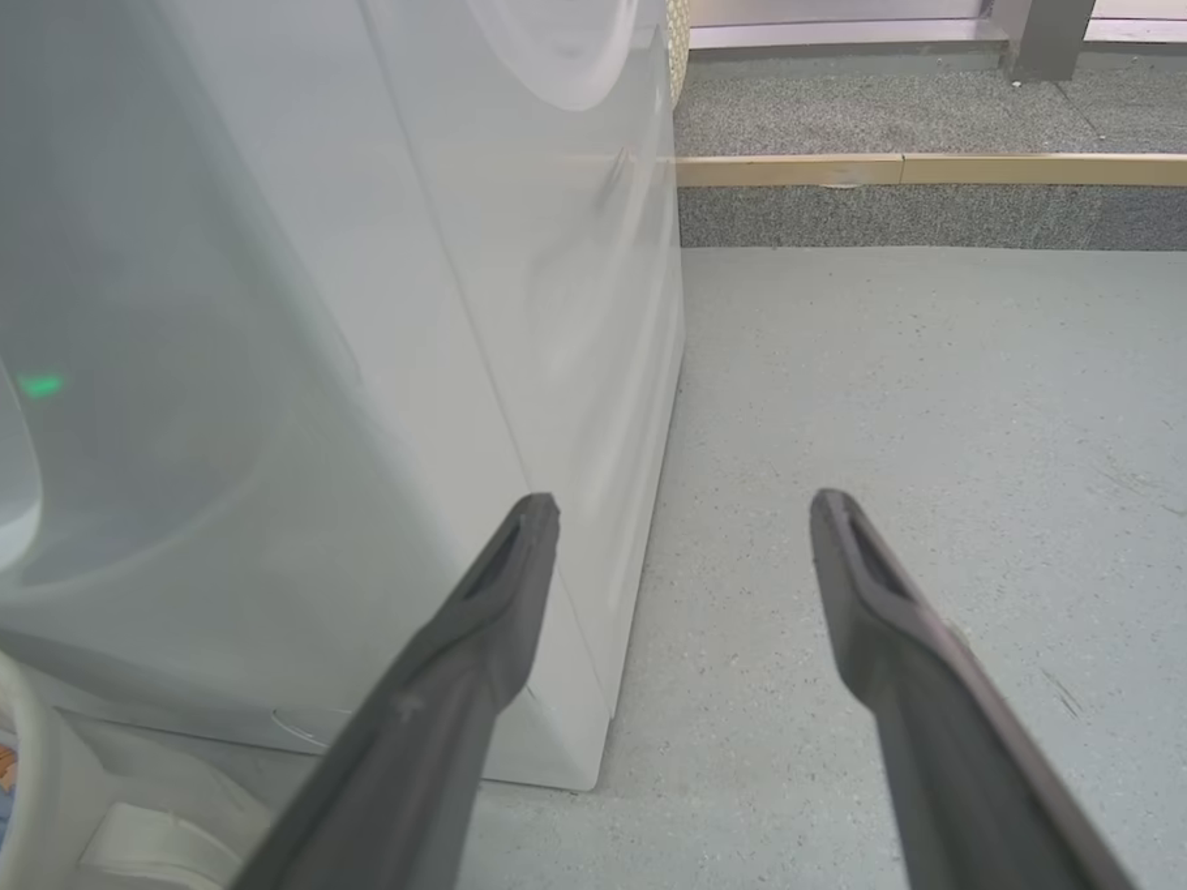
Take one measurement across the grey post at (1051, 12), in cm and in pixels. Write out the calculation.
True size ≈ 13.0 cm
Edge pixels: (993, 1), (1088, 20)
Size in pixels = sqrt((1088 - 993)^2 + (20 - 1)^2) = 97 px
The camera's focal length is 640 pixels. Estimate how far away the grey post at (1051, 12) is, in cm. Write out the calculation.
Distance from the camera = focal length * true size / size in pixels = 640 * 13.0 / 97 = 85.8 cm
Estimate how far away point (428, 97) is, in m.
0.156
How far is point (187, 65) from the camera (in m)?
0.092
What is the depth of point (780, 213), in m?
0.810
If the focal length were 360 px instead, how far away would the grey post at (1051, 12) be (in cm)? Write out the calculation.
Distance from the camera = focal length * true size / size in pixels = 360 * 13.0 / 97 = 48.2 cm
